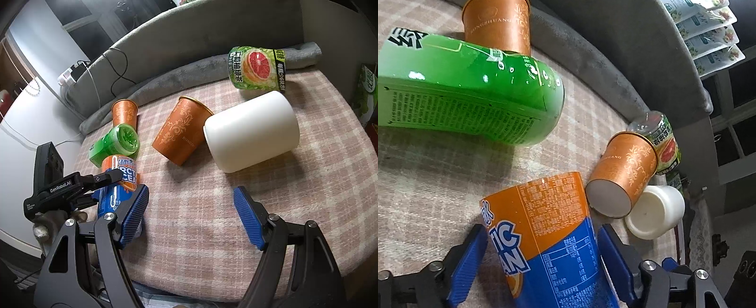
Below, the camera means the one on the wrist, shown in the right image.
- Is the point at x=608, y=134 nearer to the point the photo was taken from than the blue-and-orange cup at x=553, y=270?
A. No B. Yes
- A
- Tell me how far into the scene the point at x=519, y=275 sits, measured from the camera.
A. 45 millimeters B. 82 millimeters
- B
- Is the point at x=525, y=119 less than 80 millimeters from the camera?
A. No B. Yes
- A
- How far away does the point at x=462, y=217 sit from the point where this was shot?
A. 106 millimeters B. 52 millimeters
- A
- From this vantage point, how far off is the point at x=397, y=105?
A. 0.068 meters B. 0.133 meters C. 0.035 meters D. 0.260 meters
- A
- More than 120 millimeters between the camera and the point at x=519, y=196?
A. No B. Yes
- A
